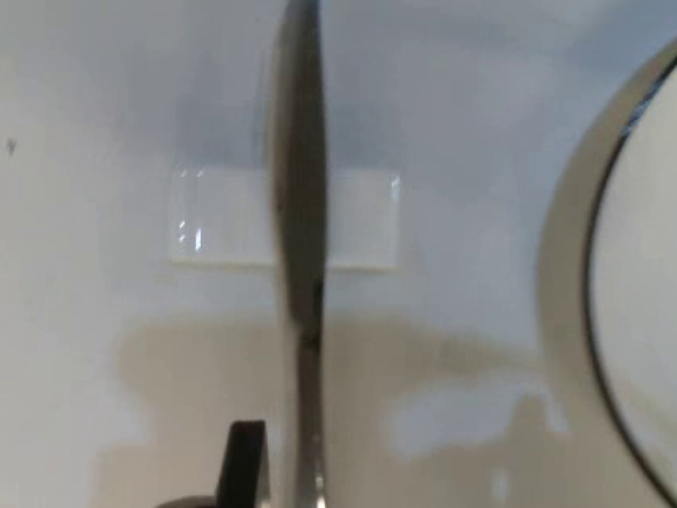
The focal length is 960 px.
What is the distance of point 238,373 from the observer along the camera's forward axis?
0.30m

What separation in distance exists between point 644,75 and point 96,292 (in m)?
0.18

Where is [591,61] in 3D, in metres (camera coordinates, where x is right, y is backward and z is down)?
(0.073, -0.286, -0.056)

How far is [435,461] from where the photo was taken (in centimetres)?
28.9

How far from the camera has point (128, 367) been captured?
30.4cm

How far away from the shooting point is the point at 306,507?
289 mm

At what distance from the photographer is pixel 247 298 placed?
298 millimetres

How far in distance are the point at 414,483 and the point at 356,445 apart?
0.82 inches

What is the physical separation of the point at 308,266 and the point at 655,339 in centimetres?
10.2

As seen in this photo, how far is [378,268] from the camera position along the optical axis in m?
0.29

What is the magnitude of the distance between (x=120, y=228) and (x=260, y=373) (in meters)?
0.07

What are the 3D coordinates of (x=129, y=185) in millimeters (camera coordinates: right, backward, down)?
(-66, -305, -22)

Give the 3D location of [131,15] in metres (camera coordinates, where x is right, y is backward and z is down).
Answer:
(-0.066, -0.306, -0.076)

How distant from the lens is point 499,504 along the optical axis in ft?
0.94

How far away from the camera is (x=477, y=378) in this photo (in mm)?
288

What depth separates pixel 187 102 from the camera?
30.3 centimetres

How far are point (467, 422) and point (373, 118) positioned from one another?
0.10 metres
